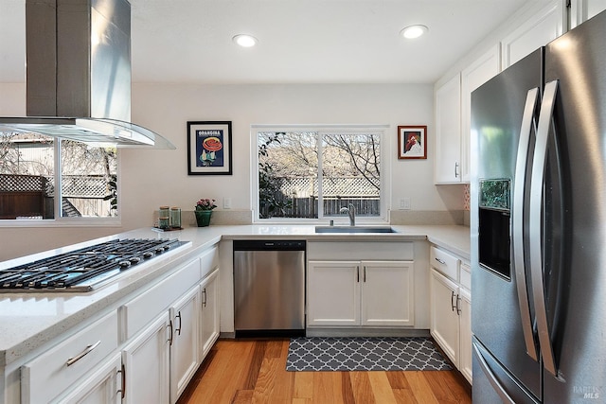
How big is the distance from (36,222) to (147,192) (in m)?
1.10

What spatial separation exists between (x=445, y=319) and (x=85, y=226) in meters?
3.35

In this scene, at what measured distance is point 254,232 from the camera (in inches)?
105

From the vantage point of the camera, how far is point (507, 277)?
1117 millimetres

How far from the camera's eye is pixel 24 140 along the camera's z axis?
3.08 m

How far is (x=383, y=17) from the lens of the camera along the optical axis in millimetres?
1910

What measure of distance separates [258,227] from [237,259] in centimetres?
51

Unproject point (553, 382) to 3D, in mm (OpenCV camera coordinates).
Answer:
(732, 529, 905)

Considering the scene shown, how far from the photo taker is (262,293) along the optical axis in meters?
2.54

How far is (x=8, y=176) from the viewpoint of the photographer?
307 centimetres

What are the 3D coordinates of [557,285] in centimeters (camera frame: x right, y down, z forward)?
(71, 23, 86)

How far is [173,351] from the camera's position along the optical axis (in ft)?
5.40

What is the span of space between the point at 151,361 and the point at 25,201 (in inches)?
109

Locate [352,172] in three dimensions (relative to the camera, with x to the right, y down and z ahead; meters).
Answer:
(0.52, -0.31, 3.26)

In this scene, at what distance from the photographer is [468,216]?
9.86 ft

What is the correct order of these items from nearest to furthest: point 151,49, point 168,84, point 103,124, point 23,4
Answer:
point 103,124 < point 23,4 < point 151,49 < point 168,84

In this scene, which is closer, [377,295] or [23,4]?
[23,4]

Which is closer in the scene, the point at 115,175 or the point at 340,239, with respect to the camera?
the point at 340,239

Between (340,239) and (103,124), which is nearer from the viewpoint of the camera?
(103,124)

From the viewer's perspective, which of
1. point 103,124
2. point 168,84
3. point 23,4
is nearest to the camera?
point 103,124

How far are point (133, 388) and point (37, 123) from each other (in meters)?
1.17

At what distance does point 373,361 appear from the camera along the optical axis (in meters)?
2.21

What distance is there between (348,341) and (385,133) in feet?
6.59
